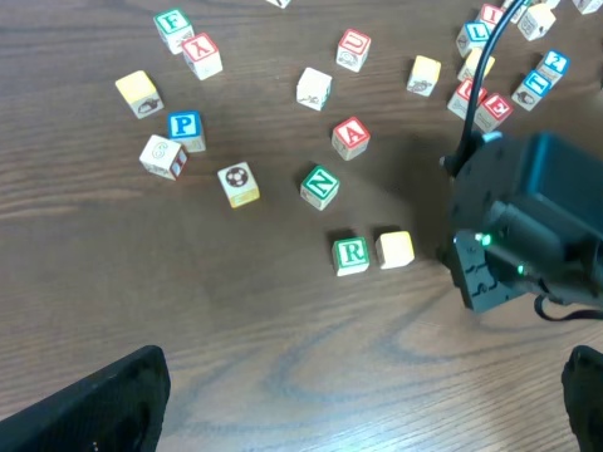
Input: Which half of the frame is the better place to drop a tool that must not touch the blue-numbered wooden cube at (x=185, y=123), left or right? Return JSON.
Output: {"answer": "right"}
Input: Does moving the blue-numbered wooden cube at (x=185, y=123) to the image centre require increasing its x-coordinate? Return JSON.
Output: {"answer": "yes"}
